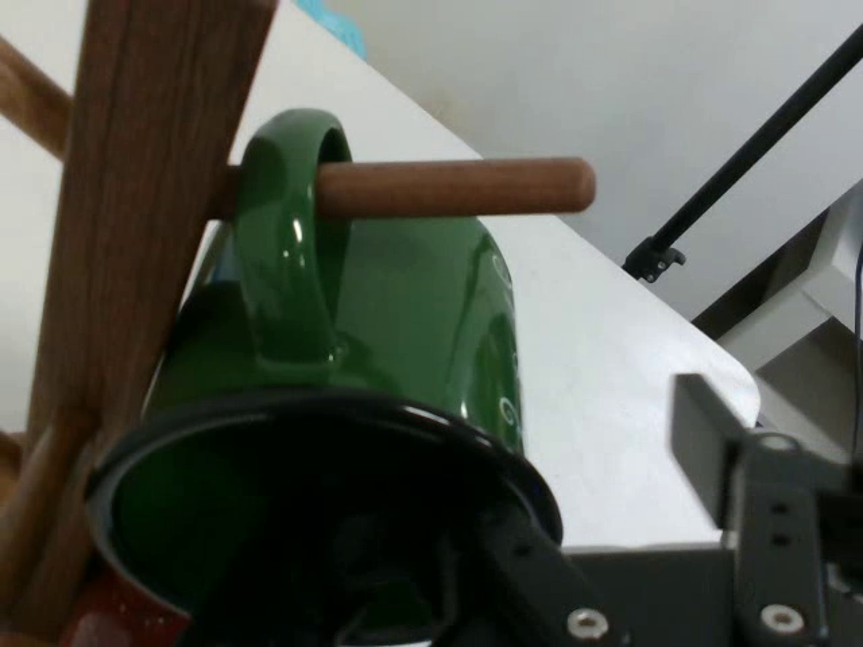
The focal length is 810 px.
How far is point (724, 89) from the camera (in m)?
0.930
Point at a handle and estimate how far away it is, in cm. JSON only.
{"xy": [274, 223], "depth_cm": 13.0}
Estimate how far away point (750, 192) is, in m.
0.958
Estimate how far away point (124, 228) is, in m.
0.136
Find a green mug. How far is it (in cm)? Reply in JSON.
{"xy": [310, 316], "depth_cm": 13.7}
